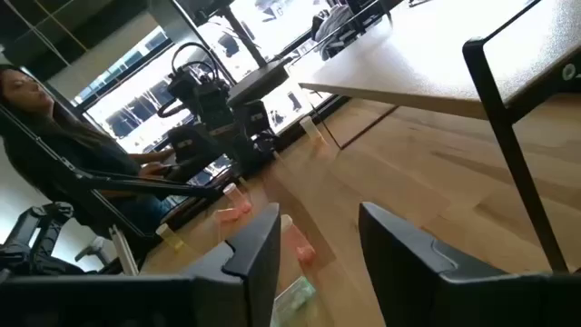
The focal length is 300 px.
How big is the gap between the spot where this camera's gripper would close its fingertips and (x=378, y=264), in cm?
2.8

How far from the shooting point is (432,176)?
1.158 feet

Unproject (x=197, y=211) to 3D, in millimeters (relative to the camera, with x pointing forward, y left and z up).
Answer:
(760, 257, -120)

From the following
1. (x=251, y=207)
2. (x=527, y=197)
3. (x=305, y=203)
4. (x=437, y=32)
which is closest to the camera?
(x=527, y=197)

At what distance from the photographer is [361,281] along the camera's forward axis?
29.4 centimetres

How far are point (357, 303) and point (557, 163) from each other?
227 millimetres

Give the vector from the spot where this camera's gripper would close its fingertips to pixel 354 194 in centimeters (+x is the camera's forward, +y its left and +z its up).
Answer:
(30.9, -7.0, -2.4)

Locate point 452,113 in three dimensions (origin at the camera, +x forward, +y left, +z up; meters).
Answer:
(0.168, -0.089, 0.030)

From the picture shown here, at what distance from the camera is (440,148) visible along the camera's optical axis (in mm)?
386

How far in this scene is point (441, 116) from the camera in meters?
0.45

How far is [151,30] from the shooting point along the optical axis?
10.283ft

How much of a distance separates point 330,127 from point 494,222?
0.46 metres

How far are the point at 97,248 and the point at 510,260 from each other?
5.974ft

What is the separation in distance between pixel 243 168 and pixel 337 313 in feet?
1.71

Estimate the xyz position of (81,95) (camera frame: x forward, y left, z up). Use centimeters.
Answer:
(309.6, 229.0, 73.1)

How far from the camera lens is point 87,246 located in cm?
154.9

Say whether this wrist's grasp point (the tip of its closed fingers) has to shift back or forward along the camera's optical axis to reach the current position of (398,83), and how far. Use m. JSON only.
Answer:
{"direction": "forward", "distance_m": 0.123}

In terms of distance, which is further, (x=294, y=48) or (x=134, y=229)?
(x=294, y=48)

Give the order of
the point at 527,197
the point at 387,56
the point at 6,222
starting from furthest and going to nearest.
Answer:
the point at 6,222
the point at 387,56
the point at 527,197

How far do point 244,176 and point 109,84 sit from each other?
3.19 metres

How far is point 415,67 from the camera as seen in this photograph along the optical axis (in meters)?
0.24

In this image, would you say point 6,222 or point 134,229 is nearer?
point 134,229

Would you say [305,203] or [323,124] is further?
[323,124]

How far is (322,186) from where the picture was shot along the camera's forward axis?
489 millimetres

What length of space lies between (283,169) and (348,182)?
22.2 cm

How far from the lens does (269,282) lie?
0.262ft

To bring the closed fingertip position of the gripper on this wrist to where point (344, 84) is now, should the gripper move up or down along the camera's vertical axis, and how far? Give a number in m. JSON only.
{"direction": "up", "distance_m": 0.105}
